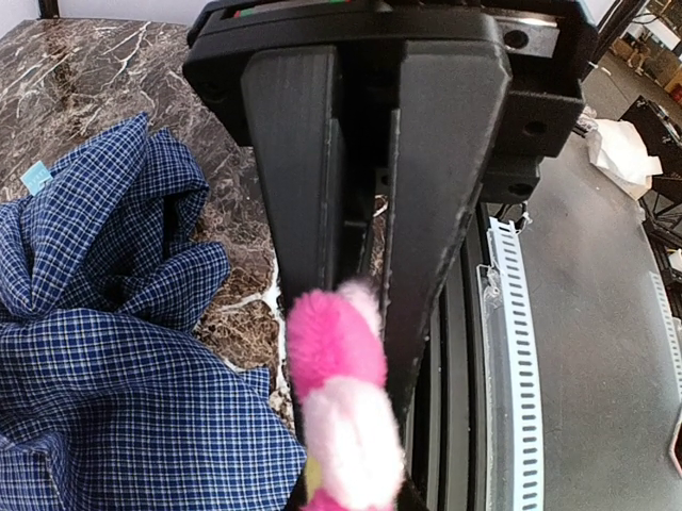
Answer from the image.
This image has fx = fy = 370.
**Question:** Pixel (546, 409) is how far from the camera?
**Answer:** Maybe 298 mm.

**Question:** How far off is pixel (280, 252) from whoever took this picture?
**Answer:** Maybe 66 mm.

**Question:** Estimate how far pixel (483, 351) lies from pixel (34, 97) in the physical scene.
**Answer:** Estimated: 604 mm.

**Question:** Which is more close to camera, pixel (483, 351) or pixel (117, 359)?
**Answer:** Pixel (117, 359) is nearer the lens.

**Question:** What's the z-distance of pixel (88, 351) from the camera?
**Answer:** Roughly 154 mm from the viewpoint.

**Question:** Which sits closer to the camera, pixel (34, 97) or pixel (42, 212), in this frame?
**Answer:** Pixel (42, 212) is in front.

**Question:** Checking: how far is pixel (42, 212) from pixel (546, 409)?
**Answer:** Around 442 mm.

